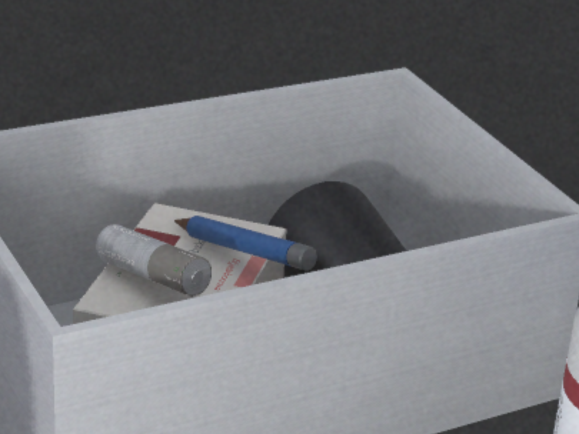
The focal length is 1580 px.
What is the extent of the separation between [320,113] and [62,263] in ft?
0.591

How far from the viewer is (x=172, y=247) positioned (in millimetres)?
818

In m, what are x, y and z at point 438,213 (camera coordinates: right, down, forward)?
(0.092, -0.002, 0.976)

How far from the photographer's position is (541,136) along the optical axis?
119.0 centimetres

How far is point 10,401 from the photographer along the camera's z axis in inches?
31.73

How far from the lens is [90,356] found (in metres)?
0.729

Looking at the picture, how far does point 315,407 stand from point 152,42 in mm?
554

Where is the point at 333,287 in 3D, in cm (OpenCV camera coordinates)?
(2.2, 3.5, 77.8)

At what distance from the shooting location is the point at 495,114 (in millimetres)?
1217

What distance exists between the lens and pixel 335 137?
985 mm

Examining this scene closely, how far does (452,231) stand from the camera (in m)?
0.964

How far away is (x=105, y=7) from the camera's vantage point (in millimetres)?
1350

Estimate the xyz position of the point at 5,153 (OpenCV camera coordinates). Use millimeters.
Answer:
(-156, -35, 885)

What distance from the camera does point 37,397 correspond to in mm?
757
